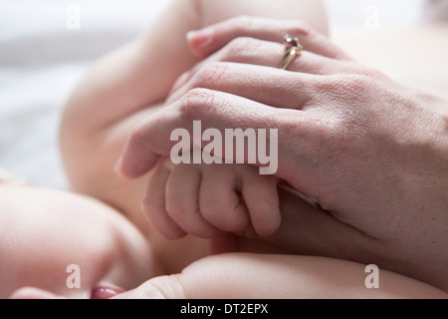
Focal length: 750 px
Looking at this photo, would you say point x=421, y=74 is nearer to the camera than point x=187, y=186? Reply YES or NO. Answer: NO.
Estimate the distance between the camera and the gold ring. (in m) A rough figure will do. Answer: Roughly 0.28 meters.
what's the real distance point x=187, y=186 to the gold ring located at x=291, y=51
(in m) A rough figure will do. Answer: Roughly 0.06 meters.
How far is point x=195, y=117 from where the picture was taken? (in m) A rough figure will do. Answer: Roughly 0.25 meters.
Give the depth of point x=344, y=151 relative to the camera. (in m) A rough figure will do. Answer: Roughly 0.24 meters.
